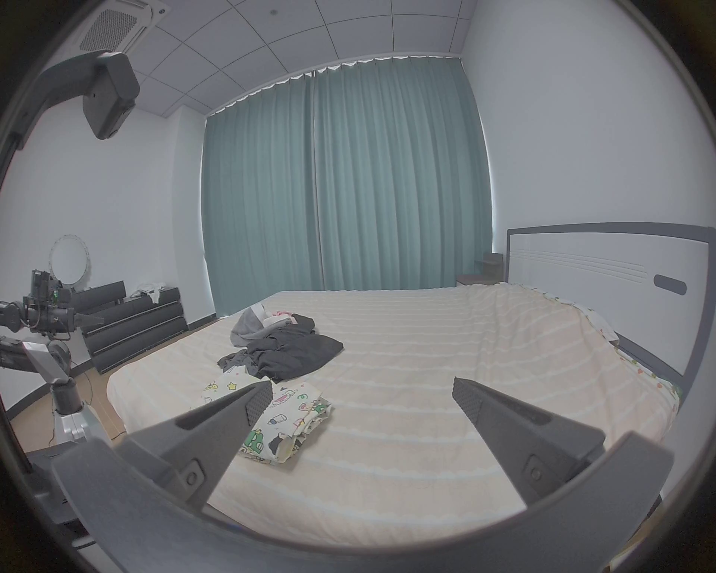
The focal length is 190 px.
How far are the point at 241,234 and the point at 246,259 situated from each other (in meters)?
0.294

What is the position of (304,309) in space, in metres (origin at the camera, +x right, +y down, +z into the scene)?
(-0.327, 0.140, 1.167)

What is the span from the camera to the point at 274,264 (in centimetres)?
202.1

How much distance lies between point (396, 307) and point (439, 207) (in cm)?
113.4

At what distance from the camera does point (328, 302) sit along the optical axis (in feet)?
4.233

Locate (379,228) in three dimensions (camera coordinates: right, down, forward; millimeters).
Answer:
(201, -539, 1758)

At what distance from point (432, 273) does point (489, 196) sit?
93.0 cm

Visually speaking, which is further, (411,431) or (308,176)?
(308,176)

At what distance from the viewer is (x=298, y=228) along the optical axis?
1.875m

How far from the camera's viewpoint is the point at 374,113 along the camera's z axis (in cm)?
150.2

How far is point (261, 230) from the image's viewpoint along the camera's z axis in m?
1.961

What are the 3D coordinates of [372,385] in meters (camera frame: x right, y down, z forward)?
(0.039, 0.259, 0.472)

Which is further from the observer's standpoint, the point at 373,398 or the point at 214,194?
the point at 214,194

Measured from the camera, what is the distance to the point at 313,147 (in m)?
1.663

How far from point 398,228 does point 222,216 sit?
2.056 metres

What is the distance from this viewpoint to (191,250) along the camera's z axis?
1.918 m

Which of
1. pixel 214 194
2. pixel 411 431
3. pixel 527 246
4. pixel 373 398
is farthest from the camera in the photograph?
pixel 214 194

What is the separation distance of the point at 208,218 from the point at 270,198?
3.211 ft

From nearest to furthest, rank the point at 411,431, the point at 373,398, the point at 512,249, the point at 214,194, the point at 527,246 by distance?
the point at 411,431 → the point at 373,398 → the point at 527,246 → the point at 512,249 → the point at 214,194

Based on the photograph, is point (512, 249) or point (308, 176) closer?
point (512, 249)

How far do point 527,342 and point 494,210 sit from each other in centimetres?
146.6

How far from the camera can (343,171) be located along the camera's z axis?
1.689m

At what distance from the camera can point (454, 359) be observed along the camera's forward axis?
1.776ft
